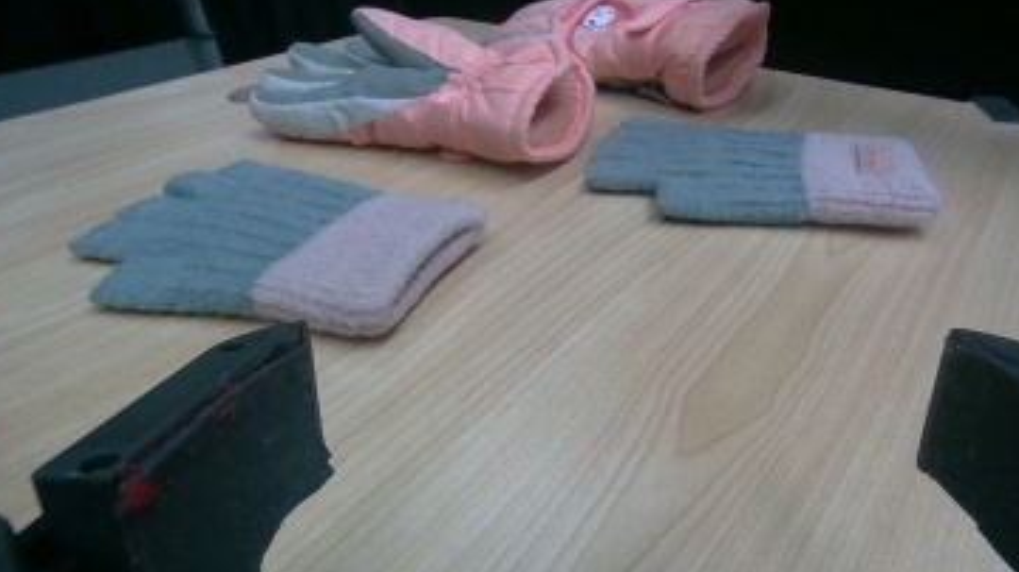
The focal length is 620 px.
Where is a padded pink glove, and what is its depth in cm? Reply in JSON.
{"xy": [680, 41], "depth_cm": 35.9}
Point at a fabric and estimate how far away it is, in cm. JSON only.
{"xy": [264, 242], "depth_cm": 23.9}
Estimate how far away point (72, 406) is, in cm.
18.2
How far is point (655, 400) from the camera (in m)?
0.183
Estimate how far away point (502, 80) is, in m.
0.302
